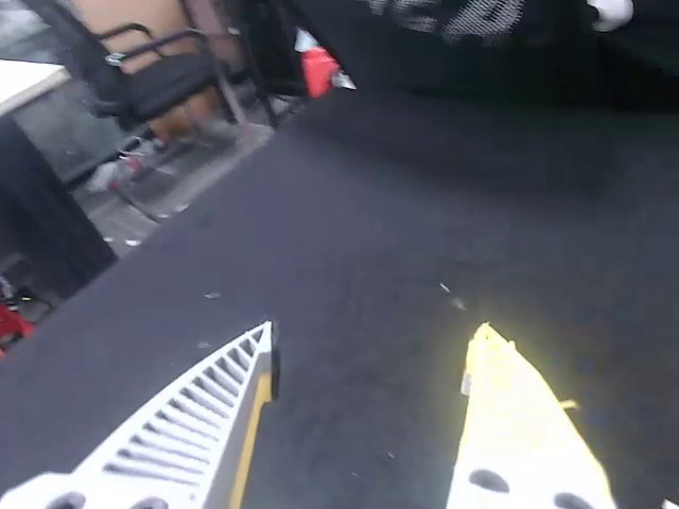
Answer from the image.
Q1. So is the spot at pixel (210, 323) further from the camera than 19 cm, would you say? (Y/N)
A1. Y

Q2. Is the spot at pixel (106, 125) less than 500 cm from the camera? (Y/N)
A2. Y

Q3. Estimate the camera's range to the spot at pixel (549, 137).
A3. 45.7 cm

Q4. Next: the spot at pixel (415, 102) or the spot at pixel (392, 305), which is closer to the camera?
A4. The spot at pixel (392, 305)

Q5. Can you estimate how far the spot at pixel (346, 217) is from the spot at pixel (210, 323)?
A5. 15.7 cm

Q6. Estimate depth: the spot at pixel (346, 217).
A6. 45.8 cm

